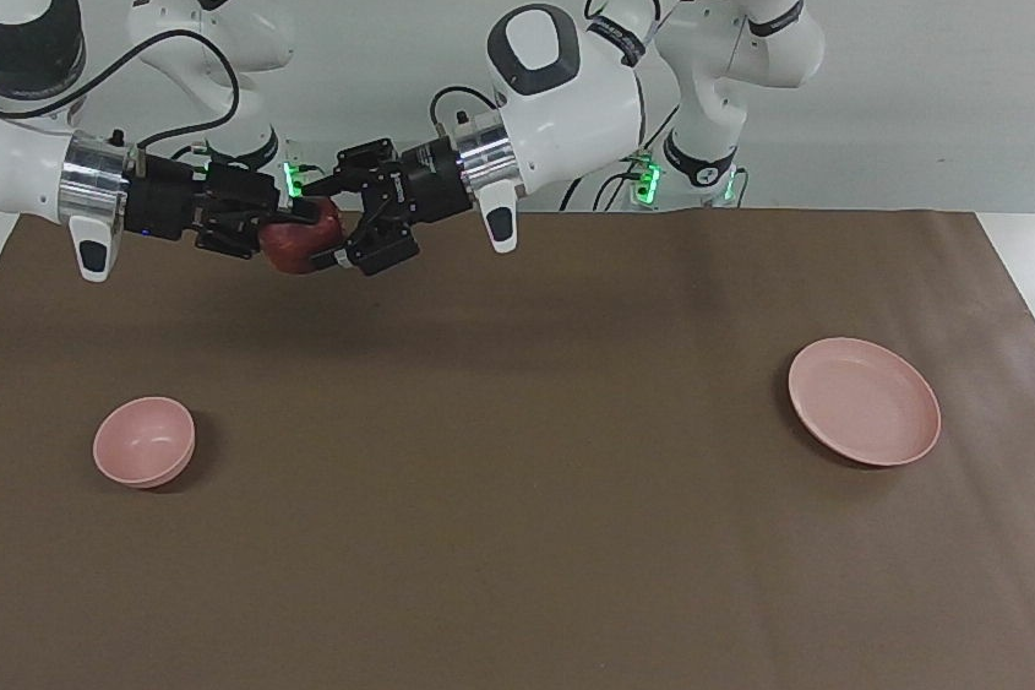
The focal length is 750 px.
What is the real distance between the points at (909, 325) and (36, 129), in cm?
114.6
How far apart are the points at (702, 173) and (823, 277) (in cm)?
27.8
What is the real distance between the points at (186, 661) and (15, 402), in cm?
44.8
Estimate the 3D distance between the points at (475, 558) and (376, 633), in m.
0.143
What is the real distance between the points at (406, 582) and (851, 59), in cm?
162.0
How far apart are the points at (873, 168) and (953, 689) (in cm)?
156.8
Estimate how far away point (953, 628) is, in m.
0.858
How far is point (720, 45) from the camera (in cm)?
112.4
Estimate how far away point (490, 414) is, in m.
1.017
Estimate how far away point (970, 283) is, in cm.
116.9
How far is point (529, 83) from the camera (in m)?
0.687
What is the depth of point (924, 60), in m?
1.750
